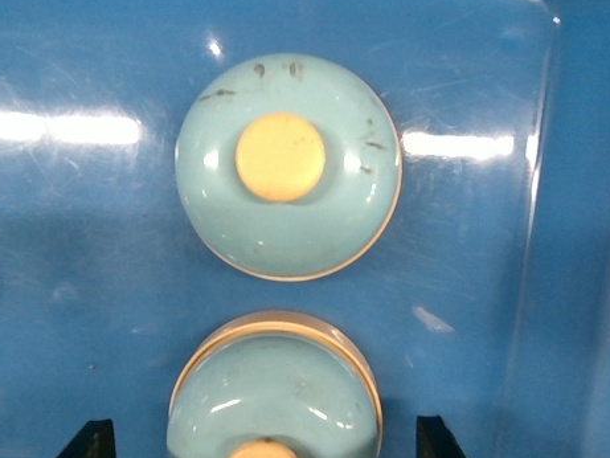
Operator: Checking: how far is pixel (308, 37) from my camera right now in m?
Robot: 0.155 m.
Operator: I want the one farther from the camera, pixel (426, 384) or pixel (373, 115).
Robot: Pixel (426, 384).
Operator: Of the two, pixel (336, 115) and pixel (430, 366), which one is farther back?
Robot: Pixel (430, 366).
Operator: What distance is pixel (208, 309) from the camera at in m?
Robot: 0.160 m.
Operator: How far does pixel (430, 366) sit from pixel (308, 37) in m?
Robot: 0.107 m.
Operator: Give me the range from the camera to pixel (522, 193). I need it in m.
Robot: 0.155 m.
